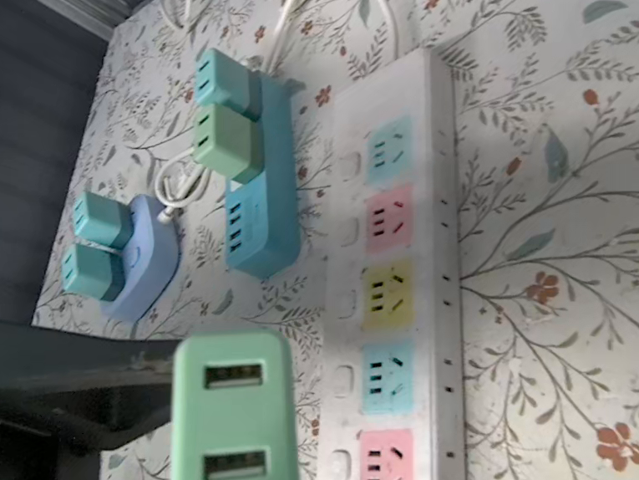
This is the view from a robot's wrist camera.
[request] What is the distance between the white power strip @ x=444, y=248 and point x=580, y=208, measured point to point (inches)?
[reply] about 2.8 in
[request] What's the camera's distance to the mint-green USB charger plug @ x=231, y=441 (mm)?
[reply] about 116 mm
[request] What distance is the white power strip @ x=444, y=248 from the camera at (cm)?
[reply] about 30.2 cm
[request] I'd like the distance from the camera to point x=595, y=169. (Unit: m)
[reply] about 0.270 m
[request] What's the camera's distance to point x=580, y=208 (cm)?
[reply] about 26.9 cm
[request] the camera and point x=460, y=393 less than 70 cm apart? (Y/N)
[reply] Y
